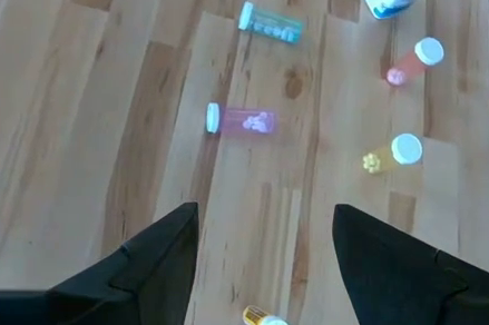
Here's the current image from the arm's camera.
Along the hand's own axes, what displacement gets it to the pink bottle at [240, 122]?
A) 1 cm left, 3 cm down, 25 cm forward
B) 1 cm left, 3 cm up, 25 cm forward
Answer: A) 1 cm left, 3 cm down, 25 cm forward
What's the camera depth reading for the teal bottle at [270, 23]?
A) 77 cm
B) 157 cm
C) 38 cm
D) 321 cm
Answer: C) 38 cm
